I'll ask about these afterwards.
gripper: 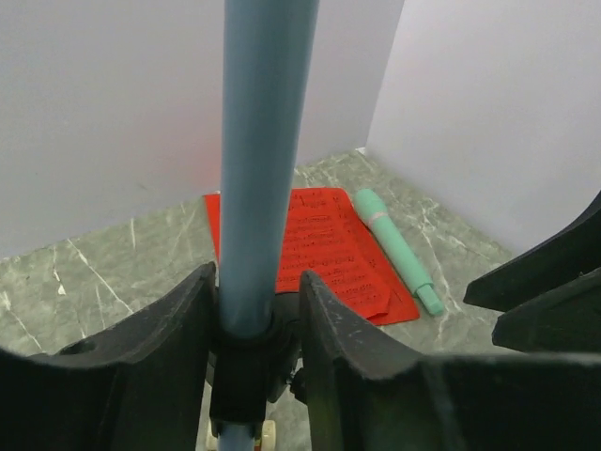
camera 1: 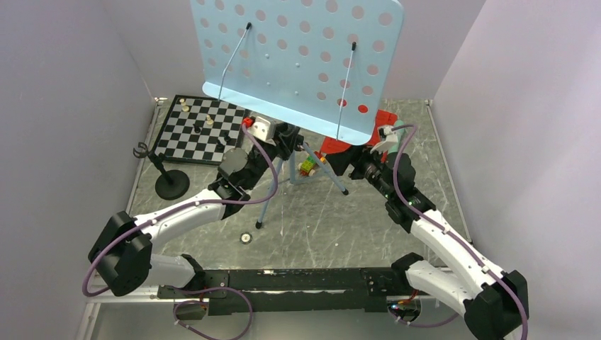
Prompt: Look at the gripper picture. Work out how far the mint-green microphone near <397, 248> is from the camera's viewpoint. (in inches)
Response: 23.1

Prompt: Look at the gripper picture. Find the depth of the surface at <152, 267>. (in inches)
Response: 20.8

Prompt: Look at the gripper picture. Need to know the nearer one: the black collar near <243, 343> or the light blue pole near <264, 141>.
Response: light blue pole

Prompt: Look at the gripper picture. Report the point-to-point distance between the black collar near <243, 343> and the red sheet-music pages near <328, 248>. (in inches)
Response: 18.8

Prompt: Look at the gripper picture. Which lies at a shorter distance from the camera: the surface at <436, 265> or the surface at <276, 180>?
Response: surface at <276, 180>

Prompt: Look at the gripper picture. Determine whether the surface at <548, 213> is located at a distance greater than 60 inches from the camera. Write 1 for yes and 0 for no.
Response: 0

